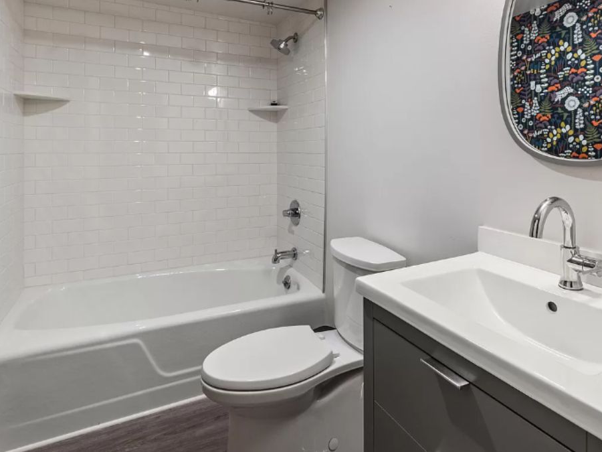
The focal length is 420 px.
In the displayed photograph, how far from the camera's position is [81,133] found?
8.95 ft

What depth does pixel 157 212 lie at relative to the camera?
2965 mm

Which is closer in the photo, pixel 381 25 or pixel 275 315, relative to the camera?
pixel 381 25

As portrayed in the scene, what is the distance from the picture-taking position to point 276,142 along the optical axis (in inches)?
127

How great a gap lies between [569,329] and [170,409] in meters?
1.93

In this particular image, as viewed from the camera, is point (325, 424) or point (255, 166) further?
point (255, 166)

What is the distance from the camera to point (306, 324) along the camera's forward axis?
2.52 m

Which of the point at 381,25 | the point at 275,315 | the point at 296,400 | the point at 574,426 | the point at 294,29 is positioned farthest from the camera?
the point at 294,29

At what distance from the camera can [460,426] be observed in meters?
0.80

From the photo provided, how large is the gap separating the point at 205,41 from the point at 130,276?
1.67 metres

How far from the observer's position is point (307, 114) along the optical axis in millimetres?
2701

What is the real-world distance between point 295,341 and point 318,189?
3.59 feet

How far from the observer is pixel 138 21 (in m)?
2.78

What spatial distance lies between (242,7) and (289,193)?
1.27 metres

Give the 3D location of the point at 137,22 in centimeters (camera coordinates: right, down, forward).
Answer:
(-104, -131, 278)

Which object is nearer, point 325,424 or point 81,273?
point 325,424

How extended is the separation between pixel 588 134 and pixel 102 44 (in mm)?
2747

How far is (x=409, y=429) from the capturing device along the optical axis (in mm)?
953

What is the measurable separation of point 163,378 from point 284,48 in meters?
2.12

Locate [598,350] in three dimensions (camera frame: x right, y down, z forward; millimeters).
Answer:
(660, 276, 875)

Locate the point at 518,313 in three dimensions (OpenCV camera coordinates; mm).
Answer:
(582, 234, 1072)

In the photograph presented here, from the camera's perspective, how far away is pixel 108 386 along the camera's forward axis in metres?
2.08

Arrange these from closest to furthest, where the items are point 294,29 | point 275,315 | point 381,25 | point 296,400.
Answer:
point 296,400 → point 381,25 → point 275,315 → point 294,29
